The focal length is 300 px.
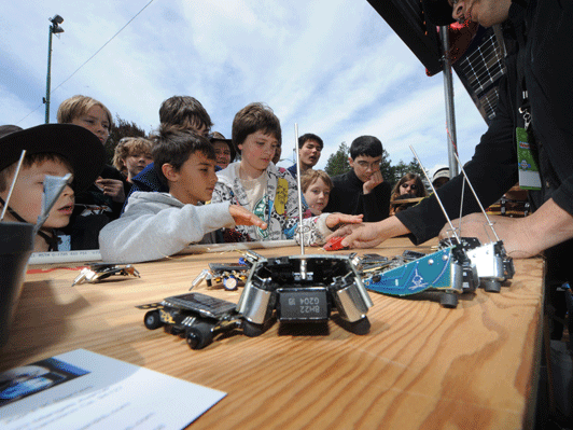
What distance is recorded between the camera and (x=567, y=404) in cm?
108

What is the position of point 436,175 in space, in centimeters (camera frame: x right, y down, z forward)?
(219, -58, 431)

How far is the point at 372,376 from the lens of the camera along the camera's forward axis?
0.30 meters

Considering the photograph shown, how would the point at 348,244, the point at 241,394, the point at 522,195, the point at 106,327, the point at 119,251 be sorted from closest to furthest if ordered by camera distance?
1. the point at 241,394
2. the point at 106,327
3. the point at 119,251
4. the point at 348,244
5. the point at 522,195

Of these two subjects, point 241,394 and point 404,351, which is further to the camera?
point 404,351

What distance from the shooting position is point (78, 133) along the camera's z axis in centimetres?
116

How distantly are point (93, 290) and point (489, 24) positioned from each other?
182 cm

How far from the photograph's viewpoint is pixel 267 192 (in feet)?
7.27

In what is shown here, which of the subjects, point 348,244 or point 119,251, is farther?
point 348,244

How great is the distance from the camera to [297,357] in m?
0.36

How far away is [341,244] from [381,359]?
1.12 m

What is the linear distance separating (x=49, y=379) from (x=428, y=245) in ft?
5.70

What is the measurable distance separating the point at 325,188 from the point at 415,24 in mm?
1650

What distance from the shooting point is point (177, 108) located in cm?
245

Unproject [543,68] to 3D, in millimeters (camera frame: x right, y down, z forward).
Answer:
(833, -474, 947)

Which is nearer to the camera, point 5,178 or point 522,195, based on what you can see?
point 5,178

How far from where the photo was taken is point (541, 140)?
41.0 inches

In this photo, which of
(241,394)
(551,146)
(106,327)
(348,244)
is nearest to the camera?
(241,394)

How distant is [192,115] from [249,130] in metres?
0.55

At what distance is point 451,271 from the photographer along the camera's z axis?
20.9 inches

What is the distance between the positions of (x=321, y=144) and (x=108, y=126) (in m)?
2.35

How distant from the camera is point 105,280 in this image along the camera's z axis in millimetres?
884

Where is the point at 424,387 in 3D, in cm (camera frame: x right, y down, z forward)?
(13, 16, 28)
